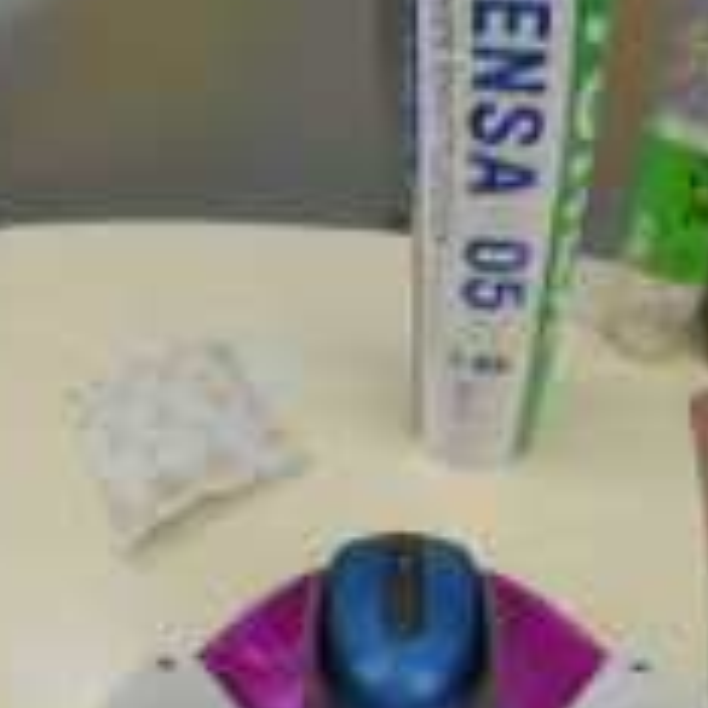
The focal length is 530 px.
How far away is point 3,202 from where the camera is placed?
0.716 meters

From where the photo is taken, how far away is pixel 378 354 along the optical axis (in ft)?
1.074

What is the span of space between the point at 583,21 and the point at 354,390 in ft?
0.753

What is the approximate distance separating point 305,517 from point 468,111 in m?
0.189

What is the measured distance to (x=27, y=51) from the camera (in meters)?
0.512

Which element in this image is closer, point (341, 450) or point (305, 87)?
point (341, 450)

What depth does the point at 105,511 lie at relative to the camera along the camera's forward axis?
253mm

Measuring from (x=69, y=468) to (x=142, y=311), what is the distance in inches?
5.84

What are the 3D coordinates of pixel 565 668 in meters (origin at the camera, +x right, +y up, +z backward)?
(0.044, -0.066, -0.091)

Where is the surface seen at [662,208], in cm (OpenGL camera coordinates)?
(16.1, 8.0, -23.9)

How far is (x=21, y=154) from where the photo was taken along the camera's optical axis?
0.637 m

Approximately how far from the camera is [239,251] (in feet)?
1.442

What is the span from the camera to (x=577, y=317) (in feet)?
1.110

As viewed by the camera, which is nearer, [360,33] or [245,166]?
[360,33]

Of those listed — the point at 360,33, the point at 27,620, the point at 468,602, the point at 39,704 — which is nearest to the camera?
the point at 468,602

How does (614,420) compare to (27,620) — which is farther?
(614,420)

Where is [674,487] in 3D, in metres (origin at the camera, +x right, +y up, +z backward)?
(0.164, -0.068, -0.231)

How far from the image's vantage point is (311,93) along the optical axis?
1.601ft

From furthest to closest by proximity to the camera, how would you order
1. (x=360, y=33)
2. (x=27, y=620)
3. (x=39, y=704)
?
(x=360, y=33) → (x=27, y=620) → (x=39, y=704)

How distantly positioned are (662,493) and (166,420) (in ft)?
0.850

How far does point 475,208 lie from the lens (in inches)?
6.58

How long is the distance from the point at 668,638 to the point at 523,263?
17.1 cm

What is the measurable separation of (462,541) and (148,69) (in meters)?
0.576
